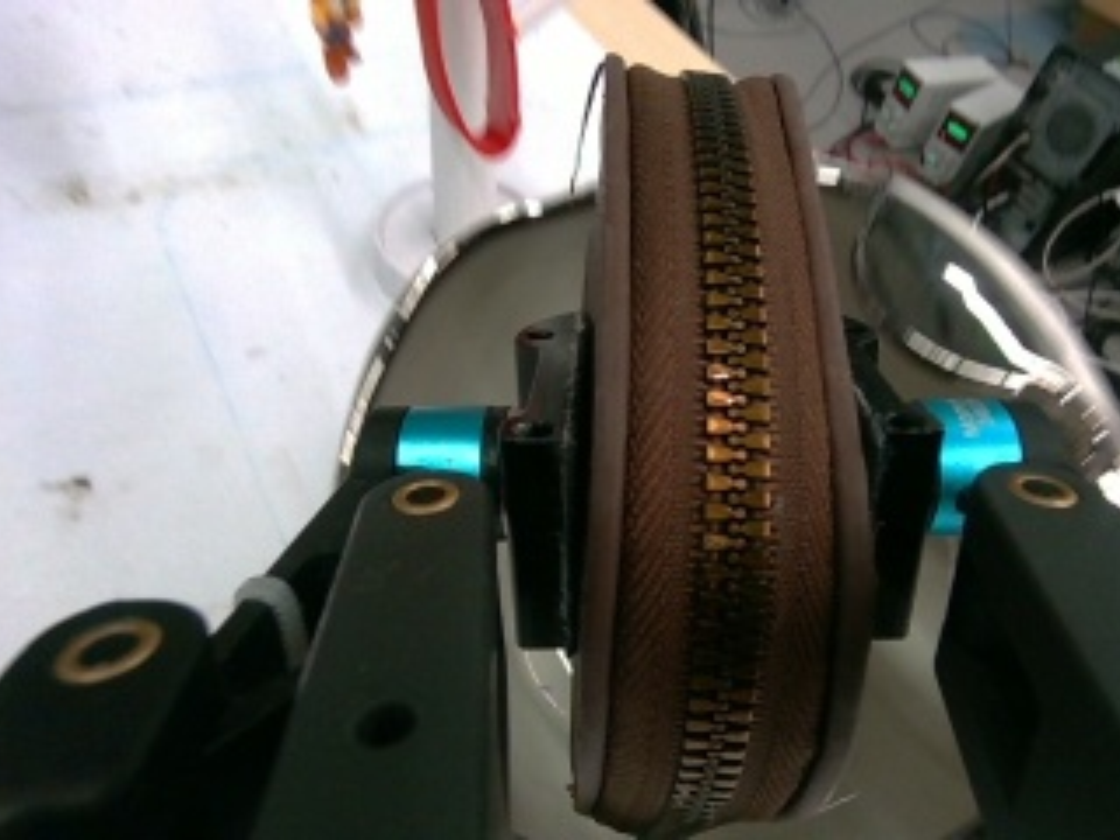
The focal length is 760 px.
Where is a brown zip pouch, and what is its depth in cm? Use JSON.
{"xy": [726, 607], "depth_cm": 7.7}
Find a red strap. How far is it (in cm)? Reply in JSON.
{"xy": [491, 141], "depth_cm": 18.8}
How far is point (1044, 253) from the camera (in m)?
1.328
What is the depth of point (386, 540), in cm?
6.8
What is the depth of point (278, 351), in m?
0.228
